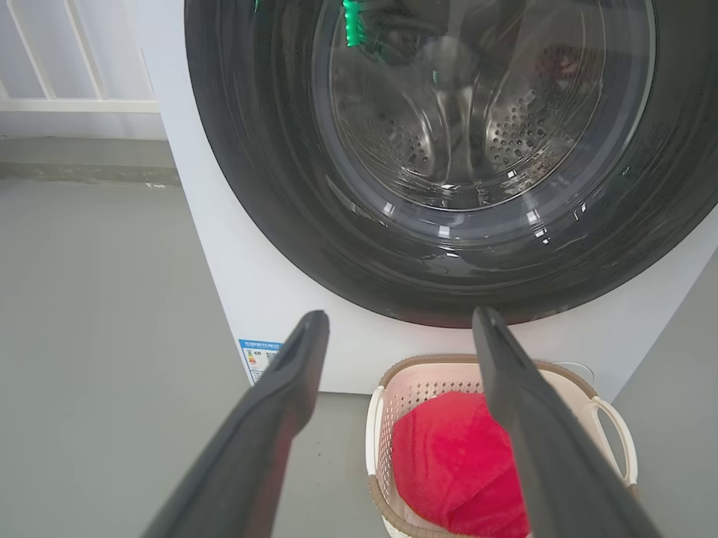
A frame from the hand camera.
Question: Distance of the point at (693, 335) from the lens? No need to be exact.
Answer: In this image, the depth of the point at (693, 335) is roughly 72 centimetres.

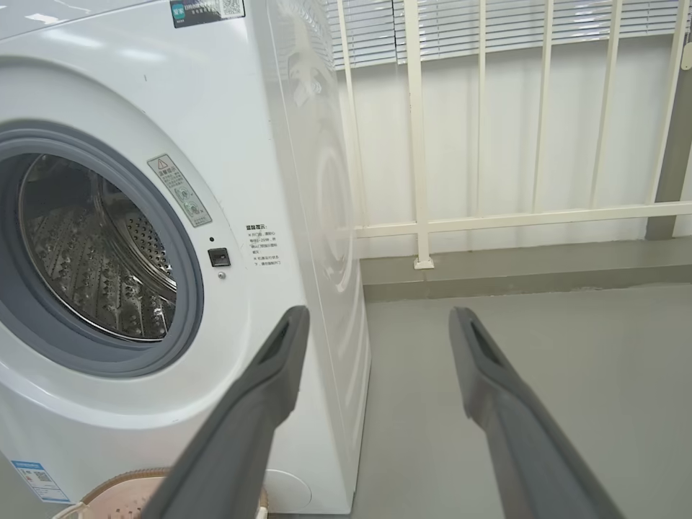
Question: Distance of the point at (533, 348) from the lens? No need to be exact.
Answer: In this image, the depth of the point at (533, 348) is roughly 91 centimetres.

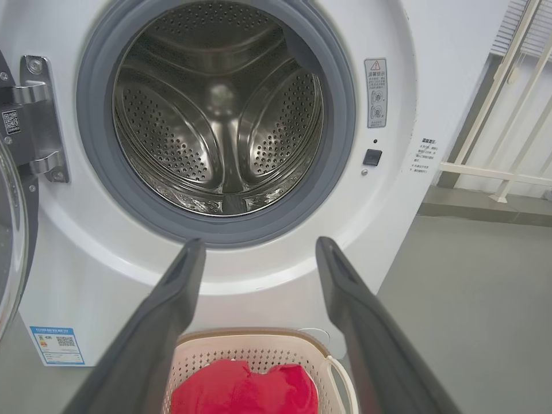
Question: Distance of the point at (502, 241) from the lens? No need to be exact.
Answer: In this image, the depth of the point at (502, 241) is roughly 146 centimetres.

